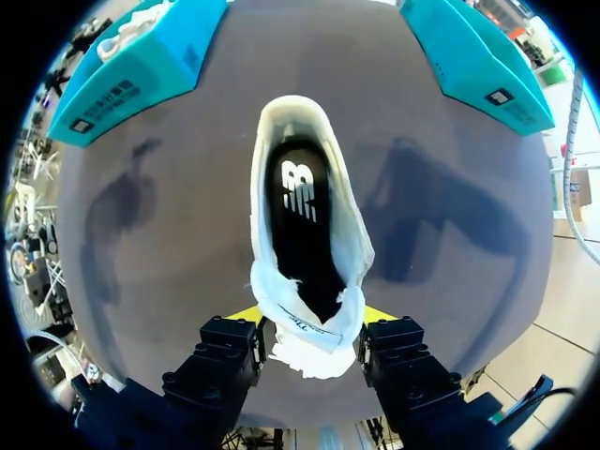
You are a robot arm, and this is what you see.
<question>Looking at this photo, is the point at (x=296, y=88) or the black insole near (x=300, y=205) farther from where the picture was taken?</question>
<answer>The point at (x=296, y=88) is more distant.</answer>
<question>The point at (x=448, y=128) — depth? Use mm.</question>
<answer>About 234 mm.</answer>
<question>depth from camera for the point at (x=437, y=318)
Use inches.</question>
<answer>It's about 10.0 in away.</answer>
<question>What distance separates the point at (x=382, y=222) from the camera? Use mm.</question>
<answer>Estimated at 236 mm.</answer>
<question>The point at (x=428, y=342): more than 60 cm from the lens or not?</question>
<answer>No.</answer>
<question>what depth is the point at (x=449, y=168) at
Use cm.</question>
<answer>It's about 23.8 cm away.</answer>
